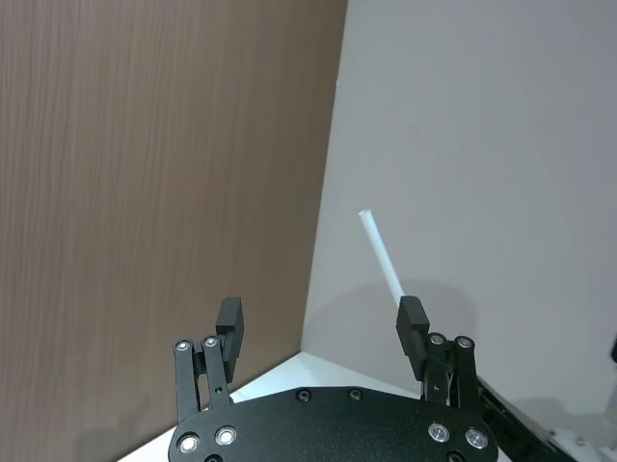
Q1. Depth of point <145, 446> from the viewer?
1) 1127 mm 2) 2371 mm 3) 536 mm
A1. 3

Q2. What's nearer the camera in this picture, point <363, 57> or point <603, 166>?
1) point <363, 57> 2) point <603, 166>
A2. 2

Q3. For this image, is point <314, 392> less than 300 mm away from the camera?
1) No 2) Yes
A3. 2

